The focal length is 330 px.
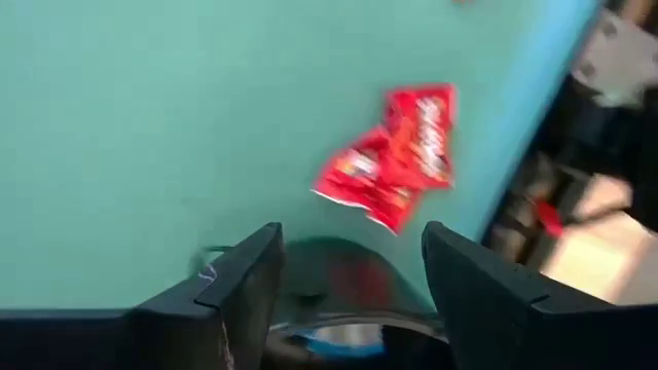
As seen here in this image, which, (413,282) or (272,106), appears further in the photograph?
(413,282)

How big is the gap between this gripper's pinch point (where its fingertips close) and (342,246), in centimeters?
19.0

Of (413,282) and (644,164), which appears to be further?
(413,282)

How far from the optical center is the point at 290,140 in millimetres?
261

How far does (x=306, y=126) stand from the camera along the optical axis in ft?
0.850

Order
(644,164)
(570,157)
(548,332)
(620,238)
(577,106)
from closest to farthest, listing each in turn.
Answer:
1. (548,332)
2. (644,164)
3. (577,106)
4. (570,157)
5. (620,238)

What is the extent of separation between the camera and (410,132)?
264 mm

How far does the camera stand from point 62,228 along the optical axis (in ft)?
0.831

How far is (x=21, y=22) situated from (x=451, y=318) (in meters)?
0.293

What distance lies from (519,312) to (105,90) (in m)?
0.269

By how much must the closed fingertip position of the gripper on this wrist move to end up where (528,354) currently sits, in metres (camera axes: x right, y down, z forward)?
(0.026, 0.012, -0.049)

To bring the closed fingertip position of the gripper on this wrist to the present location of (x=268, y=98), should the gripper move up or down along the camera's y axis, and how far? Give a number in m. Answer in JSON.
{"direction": "up", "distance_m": 0.083}

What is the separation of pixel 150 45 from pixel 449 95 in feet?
0.738

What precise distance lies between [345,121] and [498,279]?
0.207m

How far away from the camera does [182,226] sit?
10.54 inches

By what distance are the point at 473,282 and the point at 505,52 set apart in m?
0.252

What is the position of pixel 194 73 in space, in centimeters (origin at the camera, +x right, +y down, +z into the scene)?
(-9.4, -7.9, 23.6)

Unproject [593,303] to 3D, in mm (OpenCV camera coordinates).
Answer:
(48, 21, 60)

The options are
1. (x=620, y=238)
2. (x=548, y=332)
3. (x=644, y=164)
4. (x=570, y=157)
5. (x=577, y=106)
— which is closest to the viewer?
(x=548, y=332)

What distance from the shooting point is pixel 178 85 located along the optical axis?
0.775 feet

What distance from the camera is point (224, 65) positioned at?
9.33 inches

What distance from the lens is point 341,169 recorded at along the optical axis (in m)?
0.268

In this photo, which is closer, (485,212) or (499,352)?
(499,352)

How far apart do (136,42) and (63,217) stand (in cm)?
14.3

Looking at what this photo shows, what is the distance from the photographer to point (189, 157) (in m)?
0.253

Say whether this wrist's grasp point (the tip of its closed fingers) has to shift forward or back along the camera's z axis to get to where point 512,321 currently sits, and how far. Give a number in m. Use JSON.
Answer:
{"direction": "back", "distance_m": 0.045}

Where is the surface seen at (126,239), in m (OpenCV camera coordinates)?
(-0.159, 0.043, 0.264)
